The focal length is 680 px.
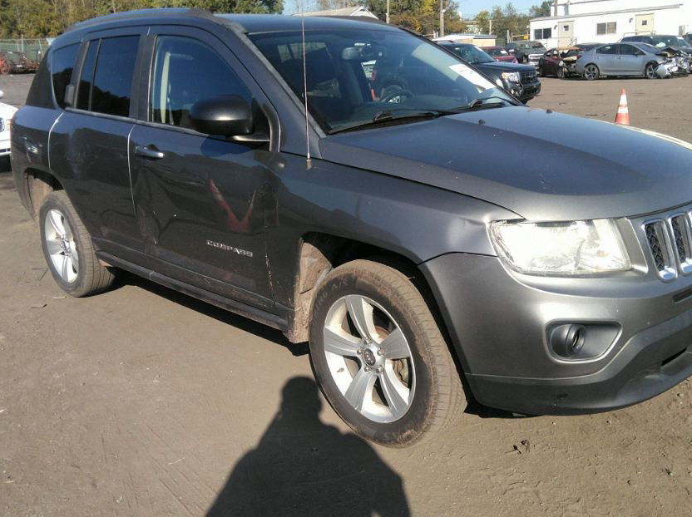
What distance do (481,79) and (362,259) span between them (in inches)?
75.3

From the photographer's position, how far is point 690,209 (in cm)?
277

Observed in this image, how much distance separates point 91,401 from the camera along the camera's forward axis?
378 cm

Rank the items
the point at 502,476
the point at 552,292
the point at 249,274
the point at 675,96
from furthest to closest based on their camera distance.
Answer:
the point at 675,96 → the point at 249,274 → the point at 502,476 → the point at 552,292

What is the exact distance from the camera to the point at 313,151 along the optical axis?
310 centimetres

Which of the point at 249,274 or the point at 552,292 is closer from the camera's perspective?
the point at 552,292

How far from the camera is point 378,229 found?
2786 mm

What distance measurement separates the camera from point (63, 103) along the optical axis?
4873 millimetres

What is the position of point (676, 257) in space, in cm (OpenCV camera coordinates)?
(132, 0, 265)

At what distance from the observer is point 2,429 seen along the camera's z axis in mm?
3545

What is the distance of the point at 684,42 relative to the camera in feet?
100

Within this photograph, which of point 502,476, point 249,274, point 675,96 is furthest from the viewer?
point 675,96

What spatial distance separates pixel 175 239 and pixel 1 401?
129 cm

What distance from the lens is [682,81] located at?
24341mm

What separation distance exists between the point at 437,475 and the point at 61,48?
4090 millimetres

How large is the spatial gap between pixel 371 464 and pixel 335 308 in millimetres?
718

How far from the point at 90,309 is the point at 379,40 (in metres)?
2.88

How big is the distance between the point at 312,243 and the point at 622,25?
168 ft

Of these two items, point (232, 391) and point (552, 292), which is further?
point (232, 391)

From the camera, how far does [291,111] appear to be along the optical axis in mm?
3233

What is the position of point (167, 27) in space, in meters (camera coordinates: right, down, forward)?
(-1.03, -1.33, 3.92)

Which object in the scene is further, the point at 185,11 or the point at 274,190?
the point at 185,11

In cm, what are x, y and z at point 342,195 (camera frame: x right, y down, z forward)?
(-2, -27, 293)
